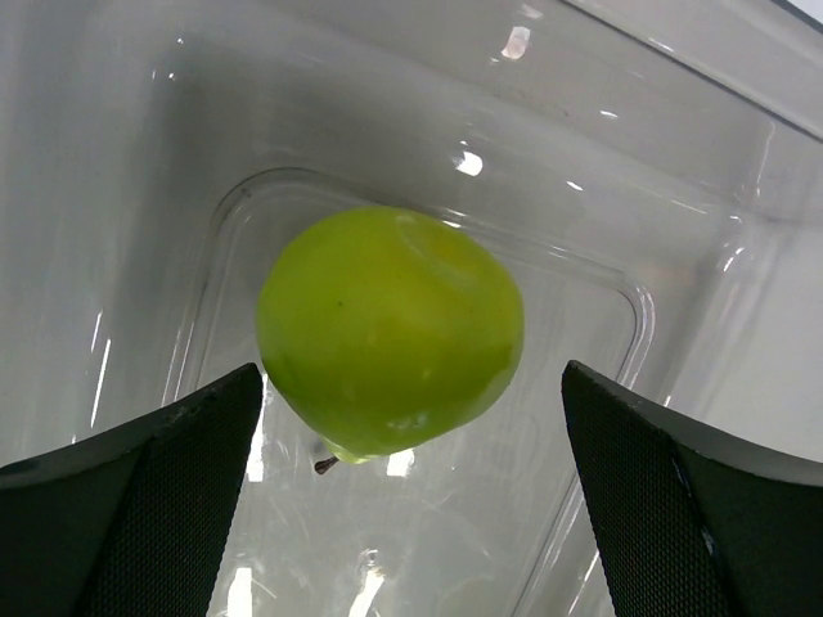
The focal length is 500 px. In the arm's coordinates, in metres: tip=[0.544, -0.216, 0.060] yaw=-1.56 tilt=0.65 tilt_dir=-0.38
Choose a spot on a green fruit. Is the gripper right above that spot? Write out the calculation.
Green fruit: at (390, 318)
Going straight down, the gripper lands at: (407, 363)
Error right in the picture ≈ -0.011 m
Error up in the picture ≈ 0.023 m
Picture right, in the arm's axes = (cos(yaw), sin(yaw)) = (cos(-1.56), sin(-1.56)) = (0.011, -1.000)
Picture up, in the arm's axes = (-sin(yaw), cos(yaw)) = (1.000, 0.011)
Move = error right * picture right + error up * picture up = -0.011 * (0.011, -1.000) + 0.023 * (1.000, 0.011) = (0.023, 0.011) m
Goal = tip + move = (0.544, -0.216) + (0.023, 0.011) = (0.567, -0.205) m
Distance to move = sqrt(0.023^2 + 0.011^2) = 0.025 m
Lined up (within 0.02 m)? 0.025 >= 0.02, so no
